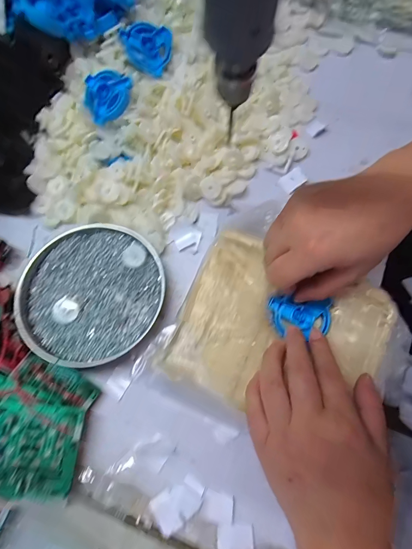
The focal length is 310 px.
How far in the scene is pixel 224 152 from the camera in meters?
0.34

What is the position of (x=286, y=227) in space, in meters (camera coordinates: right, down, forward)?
(0.062, -0.036, 0.243)

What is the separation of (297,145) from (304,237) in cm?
17.7

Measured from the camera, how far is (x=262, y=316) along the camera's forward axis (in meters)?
0.29

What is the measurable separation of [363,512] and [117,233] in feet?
0.97

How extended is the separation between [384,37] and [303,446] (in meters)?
0.48

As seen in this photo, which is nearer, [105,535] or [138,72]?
[105,535]

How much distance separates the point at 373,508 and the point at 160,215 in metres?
0.29

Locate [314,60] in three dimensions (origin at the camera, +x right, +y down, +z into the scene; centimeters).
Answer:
(13.6, -26.7, 39.3)

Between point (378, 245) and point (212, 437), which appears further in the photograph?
point (212, 437)

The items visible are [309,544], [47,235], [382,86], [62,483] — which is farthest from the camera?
[382,86]

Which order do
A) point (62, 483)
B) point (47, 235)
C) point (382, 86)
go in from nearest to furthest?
point (62, 483), point (47, 235), point (382, 86)

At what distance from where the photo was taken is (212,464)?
0.28 m

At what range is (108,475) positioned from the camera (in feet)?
0.91

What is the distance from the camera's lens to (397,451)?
0.972 ft

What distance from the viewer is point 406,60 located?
38.5cm

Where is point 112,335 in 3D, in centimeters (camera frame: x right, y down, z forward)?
(-8.9, 5.8, 30.0)

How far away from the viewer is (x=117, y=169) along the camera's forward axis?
32.7 centimetres

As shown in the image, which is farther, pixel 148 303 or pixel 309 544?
pixel 148 303

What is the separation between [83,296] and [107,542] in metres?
0.21

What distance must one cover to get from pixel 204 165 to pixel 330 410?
265 mm

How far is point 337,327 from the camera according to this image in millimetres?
281

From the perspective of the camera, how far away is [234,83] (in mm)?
170
